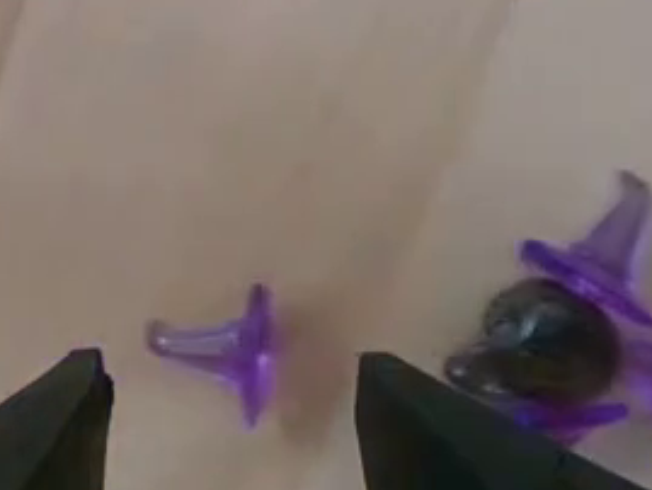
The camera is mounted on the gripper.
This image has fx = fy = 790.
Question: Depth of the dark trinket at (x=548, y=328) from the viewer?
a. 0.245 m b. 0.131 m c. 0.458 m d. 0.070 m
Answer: b. 0.131 m

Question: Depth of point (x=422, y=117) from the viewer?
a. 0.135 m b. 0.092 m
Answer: a. 0.135 m

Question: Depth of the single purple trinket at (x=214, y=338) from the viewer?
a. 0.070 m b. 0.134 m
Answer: b. 0.134 m

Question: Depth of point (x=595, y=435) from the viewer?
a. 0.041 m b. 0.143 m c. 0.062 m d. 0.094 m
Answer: b. 0.143 m

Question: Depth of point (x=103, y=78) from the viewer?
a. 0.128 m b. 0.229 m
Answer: a. 0.128 m

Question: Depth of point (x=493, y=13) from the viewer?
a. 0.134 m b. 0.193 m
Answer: a. 0.134 m

